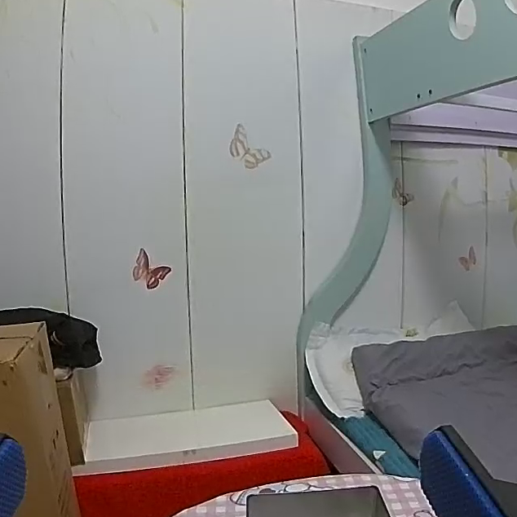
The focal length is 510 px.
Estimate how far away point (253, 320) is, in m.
1.693
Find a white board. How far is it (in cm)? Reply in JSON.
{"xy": [240, 41], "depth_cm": 153.8}
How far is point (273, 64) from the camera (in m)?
1.570
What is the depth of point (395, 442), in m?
1.245
